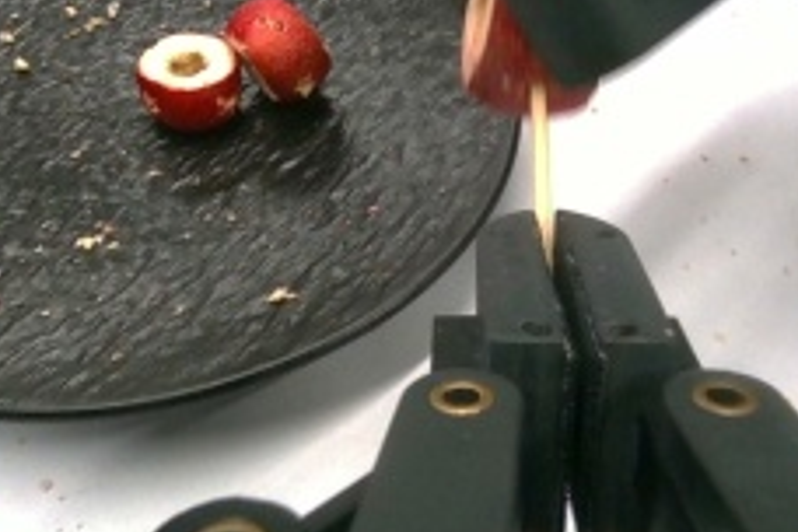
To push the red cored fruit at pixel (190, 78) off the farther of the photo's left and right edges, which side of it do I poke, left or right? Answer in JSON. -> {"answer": "left"}
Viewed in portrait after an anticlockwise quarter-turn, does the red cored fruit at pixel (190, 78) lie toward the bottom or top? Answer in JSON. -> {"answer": "bottom"}
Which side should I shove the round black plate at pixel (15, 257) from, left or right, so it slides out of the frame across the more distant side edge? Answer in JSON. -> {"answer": "left"}
